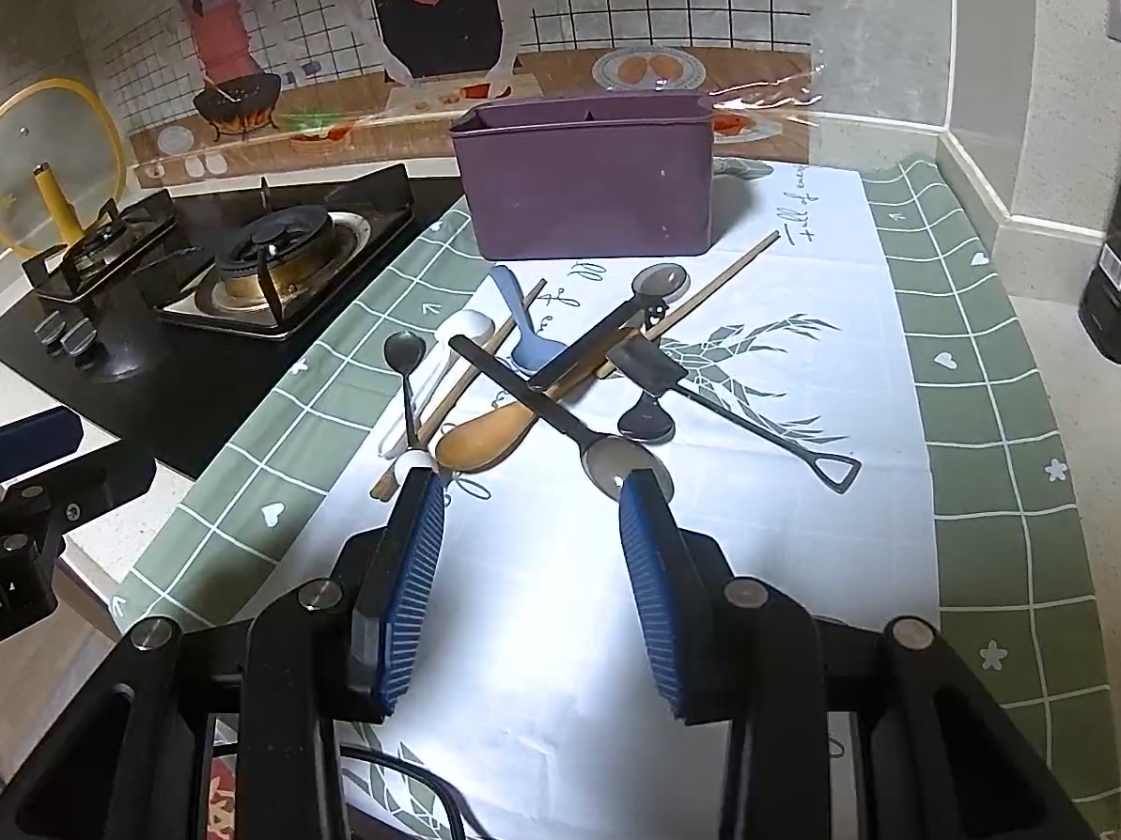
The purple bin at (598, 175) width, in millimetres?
Roughly 179 millimetres.

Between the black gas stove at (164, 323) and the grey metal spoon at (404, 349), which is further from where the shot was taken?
The black gas stove.

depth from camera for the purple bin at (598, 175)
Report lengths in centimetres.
I'd say 38.9 centimetres.

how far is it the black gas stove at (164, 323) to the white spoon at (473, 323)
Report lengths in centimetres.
They're about 31.7 centimetres apart.

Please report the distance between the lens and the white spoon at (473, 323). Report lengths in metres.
Close to 0.388 metres.

